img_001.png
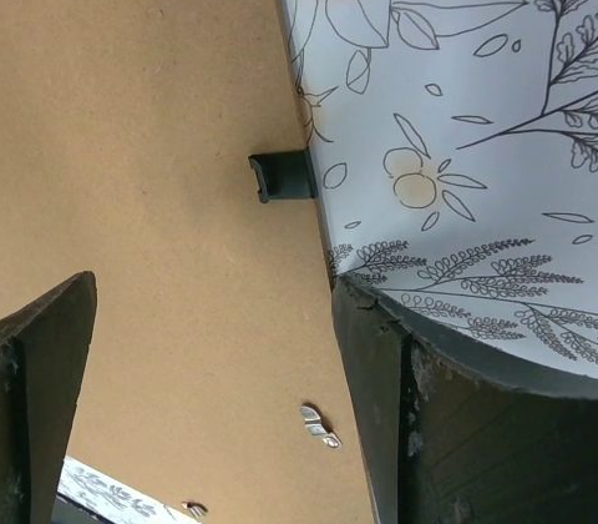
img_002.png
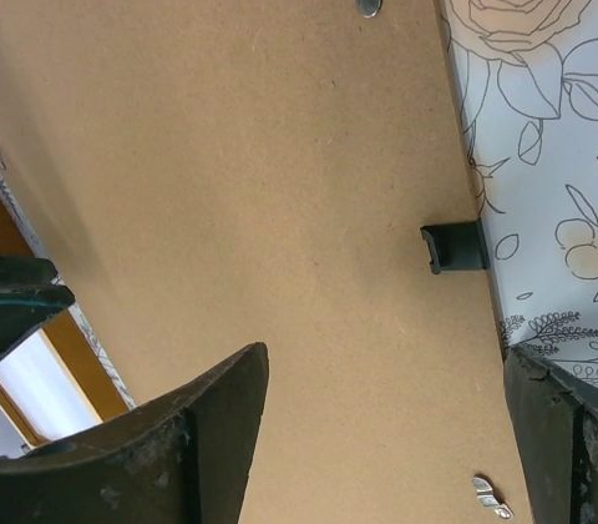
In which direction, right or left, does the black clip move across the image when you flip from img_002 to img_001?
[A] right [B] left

B

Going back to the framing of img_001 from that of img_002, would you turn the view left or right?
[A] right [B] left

A

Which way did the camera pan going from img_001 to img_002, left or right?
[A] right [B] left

B

